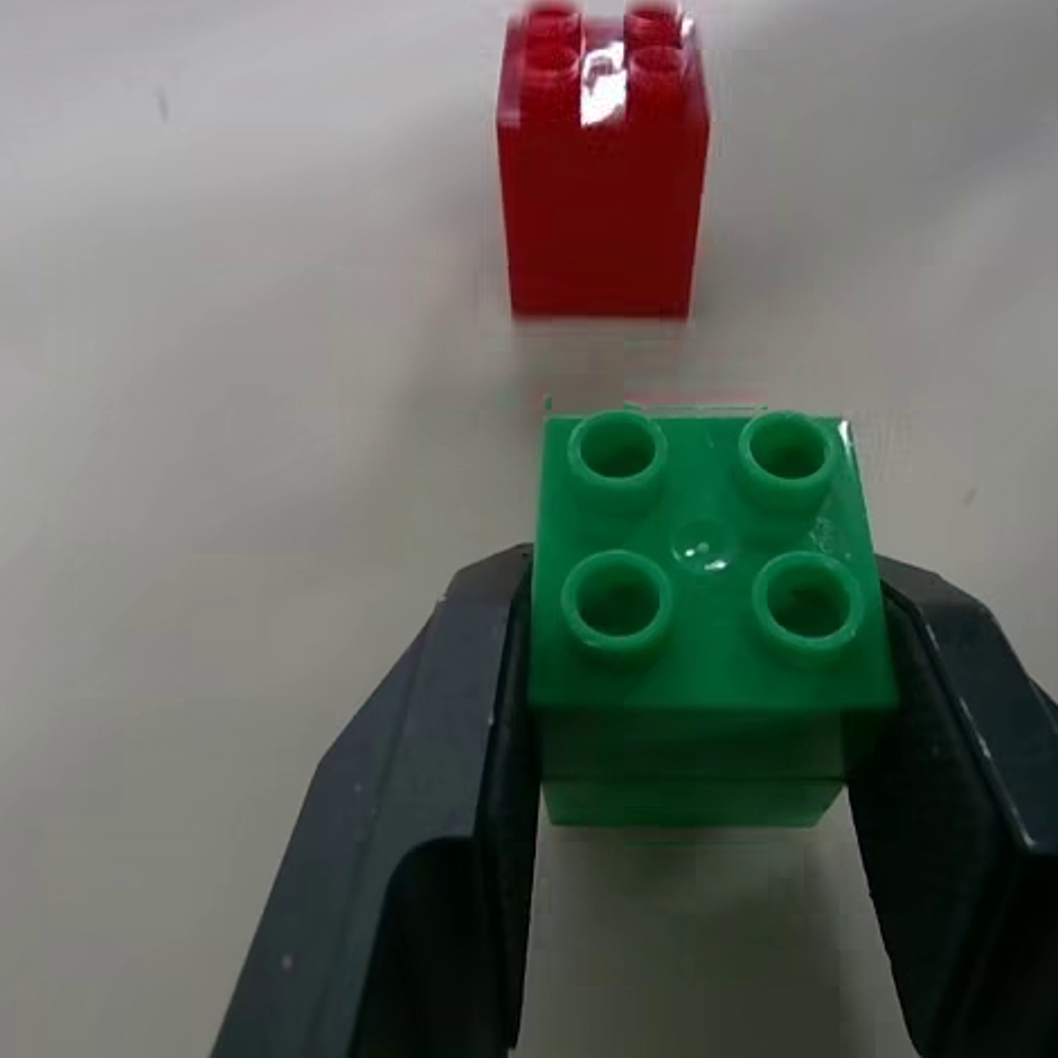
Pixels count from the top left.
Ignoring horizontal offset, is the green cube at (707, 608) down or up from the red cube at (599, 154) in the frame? Down
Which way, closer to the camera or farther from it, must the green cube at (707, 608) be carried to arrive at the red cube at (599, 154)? Farther
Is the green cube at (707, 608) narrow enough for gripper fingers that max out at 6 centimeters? Yep
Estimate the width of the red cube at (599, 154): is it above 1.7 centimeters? Yep
